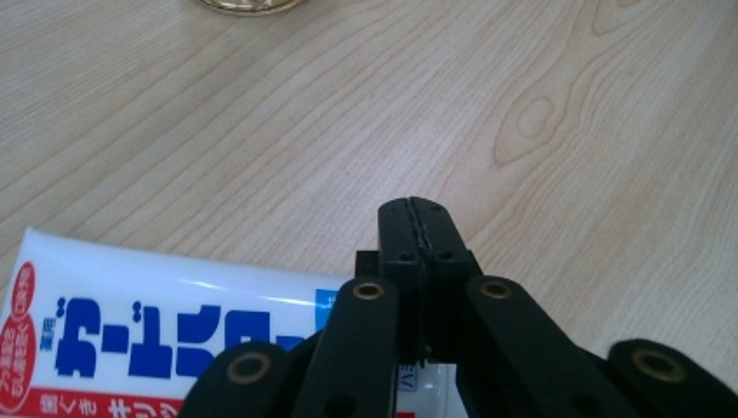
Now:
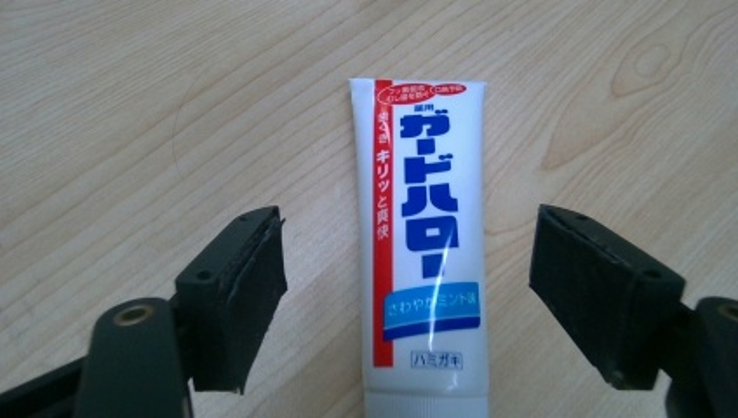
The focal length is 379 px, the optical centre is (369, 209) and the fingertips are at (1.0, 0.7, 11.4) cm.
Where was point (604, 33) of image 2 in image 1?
[480, 90]
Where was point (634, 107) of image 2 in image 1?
[521, 176]
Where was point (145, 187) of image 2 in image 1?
out of view
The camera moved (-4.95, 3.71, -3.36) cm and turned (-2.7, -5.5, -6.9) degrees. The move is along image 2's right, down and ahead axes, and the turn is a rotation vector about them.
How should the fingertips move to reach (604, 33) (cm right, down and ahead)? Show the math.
Match in image 1: (480, 90)
Lens distortion: small
Without the rotation = (480, 90) rotated by (2.7, 5.5, 6.9) degrees = (538, 83)
Disparity in x = 538 - 604 = -66 px
Pixels from centre = 538 - 369 = 169 px
Depth = (focal length * move right - pixels from centre * move ahead) / disparity = (379 * (-4.95) - 169 * (-3.36)) / (-66) = (-1876.05 - (-567.84)) / (-66) = -1308.21 / (-66) = 19.8 cm
Right of the camera: about 12.4 cm
Down from the camera: about -9.3 cm
Offset = (right, down, depth) - fingertips = (12.4, -9.3, 19.8) - (1.0, 0.7, 11.4) = (11.4, -10.0, 8.4) cm
Between the fingers? no
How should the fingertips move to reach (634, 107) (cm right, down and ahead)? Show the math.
Match in image 1: (521, 176)
Lens distortion: small
Without the rotation = (521, 176) rotated by (2.7, 5.5, 6.9) degrees = (570, 178)
Disparity in y = 178 - 107 = 71 px
Pixels from centre = 178 - 209 = -31 px
Depth = (focal length * move down - pixels from centre * move ahead) / disparity = (379 * 3.71 - (-31) * (-3.36)) / 71 = (1406.09 - 104.16) / 71 = 1301.93 / 71 = 18.3 cm
Right of the camera: about 13.0 cm
Down from the camera: about -4.9 cm
Offset = (right, down, depth) - fingertips = (13.0, -4.9, 18.3) - (1.0, 0.7, 11.4) = (12.0, -5.6, 6.9) cm
Between the fingers? no
